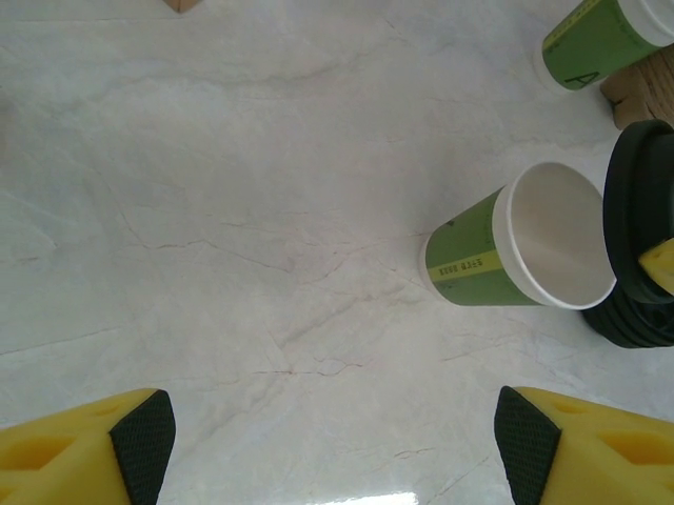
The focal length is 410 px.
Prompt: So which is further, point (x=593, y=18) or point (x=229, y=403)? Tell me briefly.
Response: point (x=593, y=18)

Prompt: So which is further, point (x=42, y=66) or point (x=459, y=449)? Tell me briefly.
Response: point (x=459, y=449)

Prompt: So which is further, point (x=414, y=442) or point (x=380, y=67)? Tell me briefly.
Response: point (x=380, y=67)

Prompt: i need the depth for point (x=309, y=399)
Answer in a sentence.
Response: Its depth is about 27.1cm.

